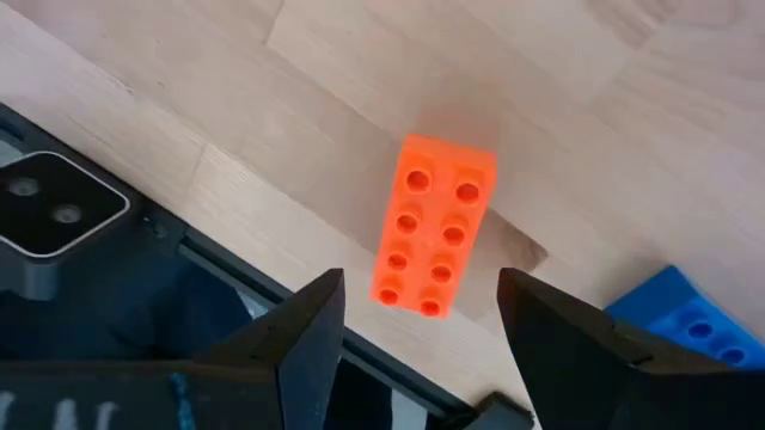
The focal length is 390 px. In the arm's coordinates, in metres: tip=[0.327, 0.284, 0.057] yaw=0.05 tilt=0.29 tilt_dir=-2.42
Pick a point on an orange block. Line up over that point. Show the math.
Orange block: pixel (432, 225)
Where the gripper would land: (435, 222)
Offset right in the image: about -0.001 m
Offset up in the image: about -0.001 m
Image right, in the arm's axes = (cos(yaw), sin(yaw)) = (cos(0.05), sin(0.05)) = (0.999, 0.050)
Image up, in the arm's axes = (-sin(yaw), cos(yaw)) = (-0.050, 0.999)
Move = offset right * image right + offset up * image up = -0.001 * (0.999, 0.050) + (-0.001) * (-0.050, 0.999) = (-0.001, -0.001) m
Target = tip + move = (0.327, 0.284) + (-0.001, -0.001) = (0.326, 0.283) m
Distance to move = sqrt((-0.001)^2 + (-0.001)^2) = 0.001 m
Lined up before moving (within 0.02 m)? 0.001 < 0.02, so yes
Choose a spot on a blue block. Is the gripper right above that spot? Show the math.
Blue block: pixel (692, 323)
Where the gripper would land: (435, 222)
Offset right in the image: about 0.094 m
Offset up in the image: about -0.030 m
Image right, in the arm's axes = (cos(yaw), sin(yaw)) = (cos(0.05), sin(0.05)) = (0.999, 0.050)
Image up, in the arm's axes = (-sin(yaw), cos(yaw)) = (-0.050, 0.999)
Move = offset right * image right + offset up * image up = 0.094 * (0.999, 0.050) + (-0.030) * (-0.050, 0.999) = (0.095, -0.025) m
Target = tip + move = (0.327, 0.284) + (0.095, -0.025) = (0.422, 0.259) m
Distance to move = sqrt(0.095^2 + (-0.025)^2) = 0.098 m
Lined up (within 0.02 m)? 0.098 >= 0.02, so no
